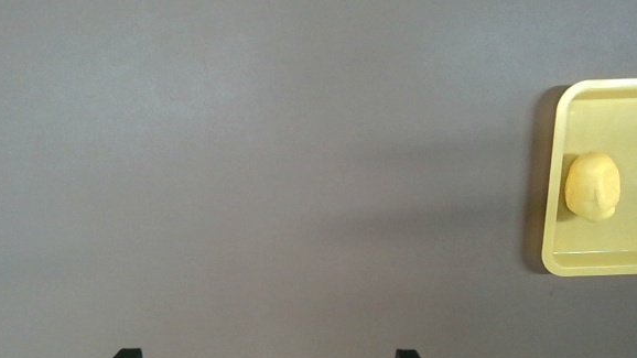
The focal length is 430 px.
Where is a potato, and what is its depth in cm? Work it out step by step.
Position in the image: (591, 184)
Opposite edges: (592, 152), (592, 220)
Apparent size = 220 − 152 = 68 px
True size ≈ 8.9 cm
Distance from the camera = focal length × true size / apparent size = 430 × 8.9 / 68 = 56.3 cm
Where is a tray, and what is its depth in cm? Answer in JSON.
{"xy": [551, 184], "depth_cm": 56.3}
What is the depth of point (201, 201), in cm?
60.0
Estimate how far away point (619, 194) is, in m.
0.546
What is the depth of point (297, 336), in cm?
64.3
